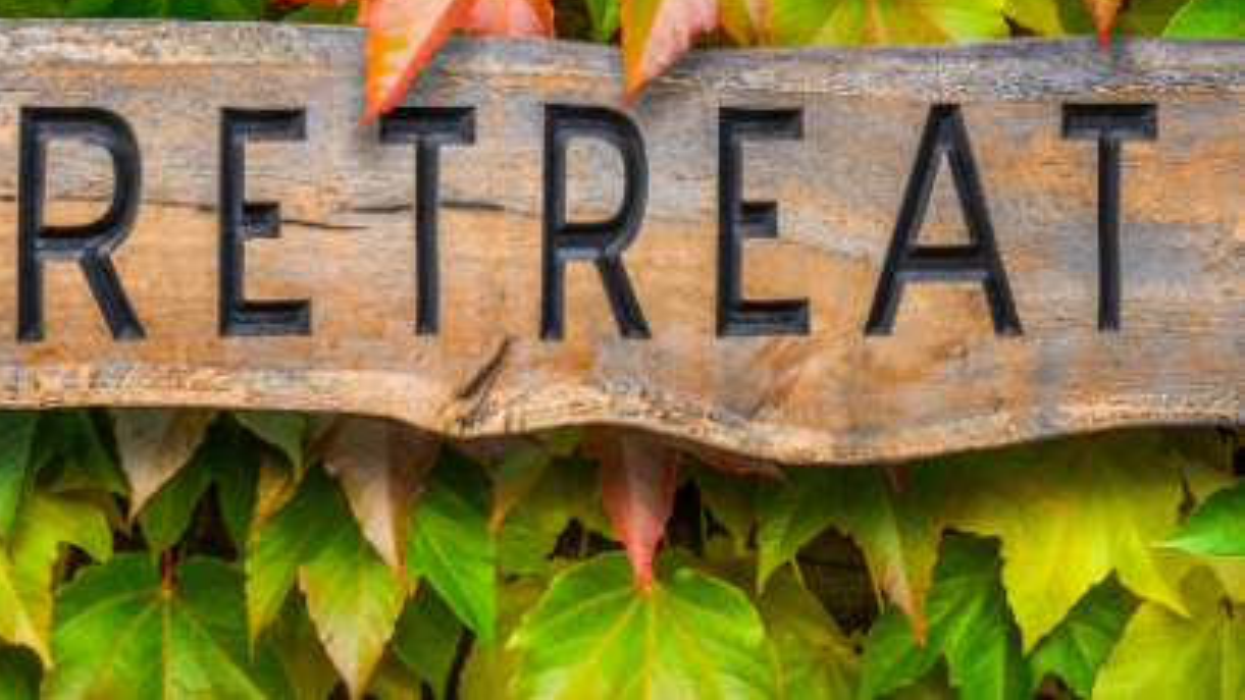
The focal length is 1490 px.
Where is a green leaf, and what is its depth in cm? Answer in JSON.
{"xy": [885, 4], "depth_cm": 63.4}
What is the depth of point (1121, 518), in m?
0.669
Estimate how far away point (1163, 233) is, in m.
0.597
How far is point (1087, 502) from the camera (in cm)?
67.2
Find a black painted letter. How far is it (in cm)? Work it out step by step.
Pixel: (74, 236)
Edges: (44, 337), (78, 108)
Apparent span = sqrt((78 - 44)**2 + (337 - 108)**2) = 232 px
Real span ~ 9.1 cm
Distance = focal length * real span / apparent span = 1490 * 9.1 / 232 = 58.4 cm
